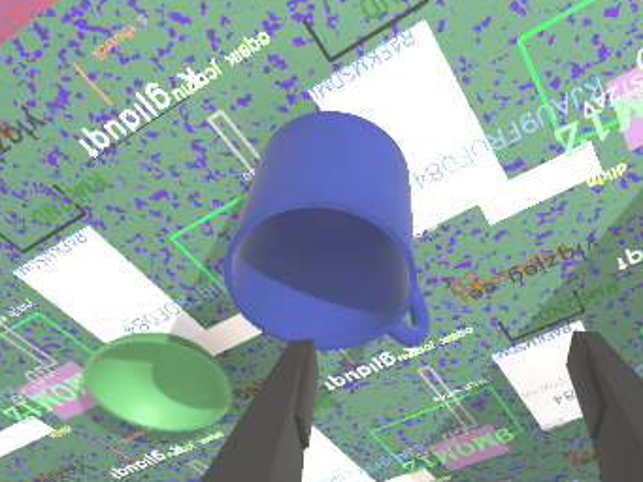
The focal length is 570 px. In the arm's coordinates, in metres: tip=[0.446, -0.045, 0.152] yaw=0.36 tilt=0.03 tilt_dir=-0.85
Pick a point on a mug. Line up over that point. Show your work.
Mug: pixel (329, 251)
Where the gripper would land: (419, 131)
Offset right in the image ~ -0.049 m
Offset up in the image ~ -0.062 m
Image right, in the arm's axes = (cos(yaw), sin(yaw)) = (cos(0.36), sin(0.36)) = (0.936, 0.352)
Image up, in the arm's axes = (-sin(yaw), cos(yaw)) = (-0.352, 0.936)
Move = offset right * image right + offset up * image up = -0.049 * (0.936, 0.352) + (-0.062) * (-0.352, 0.936) = (-0.024, -0.075) m
Target = tip + move = (0.446, -0.045) + (-0.024, -0.075) = (0.422, -0.120) m
Distance to move = sqrt((-0.024)**2 + (-0.075)**2) = 0.079 m
Lined up to begin with (within 0.02 m)? 0.079 >= 0.02, so no
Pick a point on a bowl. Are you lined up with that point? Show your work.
Bowl: pixel (159, 381)
Where the gripper would land: (419, 131)
Offset right in the image ~ -0.173 m
Offset up in the image ~ -0.168 m
Image right, in the arm's axes = (cos(yaw), sin(yaw)) = (cos(0.36), sin(0.36)) = (0.936, 0.352)
Image up, in the arm's axes = (-sin(yaw), cos(yaw)) = (-0.352, 0.936)
Move = offset right * image right + offset up * image up = -0.173 * (0.936, 0.352) + (-0.168) * (-0.352, 0.936) = (-0.103, -0.218) m
Target = tip + move = (0.446, -0.045) + (-0.103, -0.218) = (0.343, -0.263) m
Distance to move = sqrt((-0.103)**2 + (-0.218)**2) = 0.241 m
Lined up (within 0.02 m)? 0.241 >= 0.02, so no
